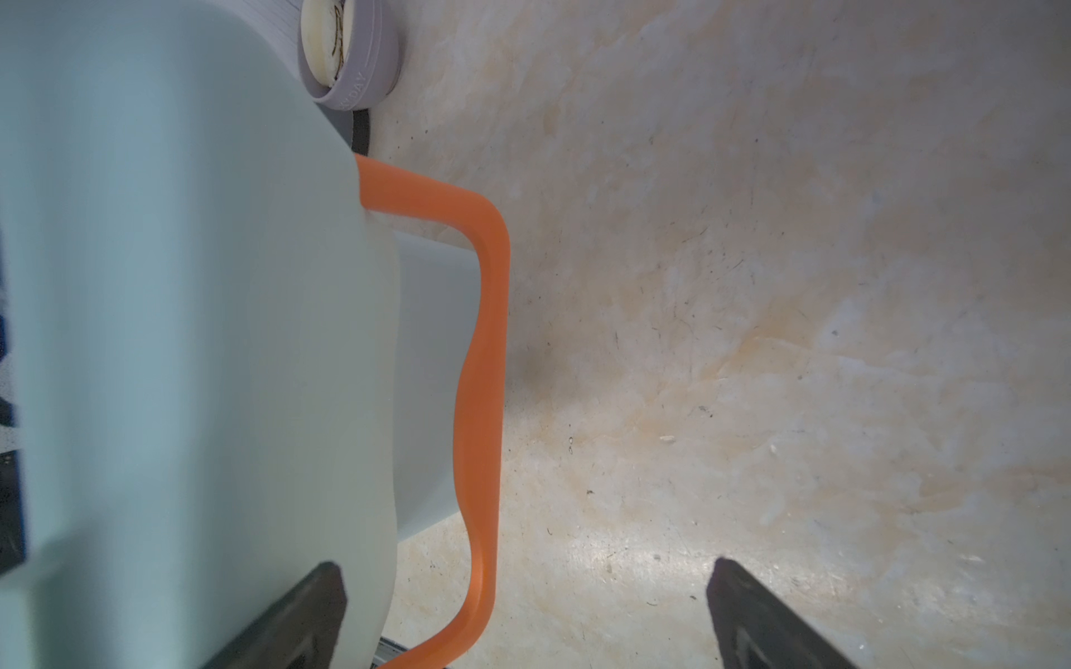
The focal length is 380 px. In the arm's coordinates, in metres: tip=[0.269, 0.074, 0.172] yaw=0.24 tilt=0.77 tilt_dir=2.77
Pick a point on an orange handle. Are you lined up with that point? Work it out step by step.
Orange handle: pixel (396, 191)
Going straight down, the gripper lands at: (699, 430)
Error right in the picture ≈ -0.043 m
Error up in the picture ≈ 0.091 m
Picture right, in the arm's axes = (cos(yaw), sin(yaw)) = (cos(0.24), sin(0.24)) = (0.971, 0.238)
Picture up, in the arm's axes = (-sin(yaw), cos(yaw)) = (-0.238, 0.971)
Move = error right × picture right + error up × picture up = -0.043 × (0.971, 0.238) + 0.091 × (-0.238, 0.971) = (-0.063, 0.078) m
New position = tip + move = (0.269, 0.074) + (-0.063, 0.078) = (0.206, 0.152) m
Length of the move = √((-0.063)² + 0.078²) = 0.100 m
Lined up (within 0.02 m)? 0.100 ≥ 0.02, so no
